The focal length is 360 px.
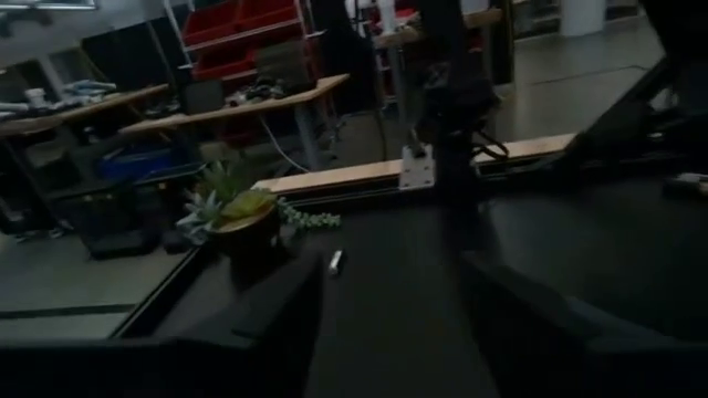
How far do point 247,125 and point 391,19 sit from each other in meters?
1.652

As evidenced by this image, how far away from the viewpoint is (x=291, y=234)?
1.684 feet

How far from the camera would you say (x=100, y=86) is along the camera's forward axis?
3.330 m

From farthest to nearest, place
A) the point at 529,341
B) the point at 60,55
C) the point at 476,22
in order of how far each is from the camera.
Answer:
the point at 60,55 → the point at 476,22 → the point at 529,341

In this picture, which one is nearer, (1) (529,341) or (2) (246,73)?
(1) (529,341)

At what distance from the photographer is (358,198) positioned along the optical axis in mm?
537

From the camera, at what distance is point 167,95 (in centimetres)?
347.7

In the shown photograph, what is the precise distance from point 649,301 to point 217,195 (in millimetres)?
445

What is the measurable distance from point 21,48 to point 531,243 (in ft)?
18.789

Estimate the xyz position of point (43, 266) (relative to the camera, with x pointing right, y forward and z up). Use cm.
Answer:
(-228.5, 258.4, -47.3)

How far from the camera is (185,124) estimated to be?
8.381ft

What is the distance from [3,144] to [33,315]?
5.124 feet

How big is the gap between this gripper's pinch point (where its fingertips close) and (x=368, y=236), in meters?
0.355

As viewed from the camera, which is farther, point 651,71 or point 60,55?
point 60,55

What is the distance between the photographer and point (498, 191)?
49.1 cm

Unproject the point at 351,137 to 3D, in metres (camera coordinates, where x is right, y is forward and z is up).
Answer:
(-0.052, 3.509, 0.633)

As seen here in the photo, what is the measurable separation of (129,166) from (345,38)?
208.3 cm

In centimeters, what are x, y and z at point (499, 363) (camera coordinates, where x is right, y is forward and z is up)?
(3.3, 8.2, -3.7)

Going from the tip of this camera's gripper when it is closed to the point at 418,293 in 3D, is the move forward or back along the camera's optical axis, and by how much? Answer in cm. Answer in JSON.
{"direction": "forward", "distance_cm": 24.0}

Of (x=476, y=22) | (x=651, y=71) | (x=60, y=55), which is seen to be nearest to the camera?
(x=651, y=71)

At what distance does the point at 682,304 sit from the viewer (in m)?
0.273

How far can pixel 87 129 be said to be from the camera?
10.571 ft

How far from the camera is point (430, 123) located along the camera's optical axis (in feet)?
1.573

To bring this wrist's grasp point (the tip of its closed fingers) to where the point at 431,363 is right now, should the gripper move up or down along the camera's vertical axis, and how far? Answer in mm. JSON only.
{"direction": "down", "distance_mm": 107}

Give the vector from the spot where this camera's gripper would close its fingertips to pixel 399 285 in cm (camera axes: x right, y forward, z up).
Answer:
(3.4, 25.6, -6.6)

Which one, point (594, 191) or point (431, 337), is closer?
point (431, 337)

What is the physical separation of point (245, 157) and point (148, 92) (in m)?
1.038
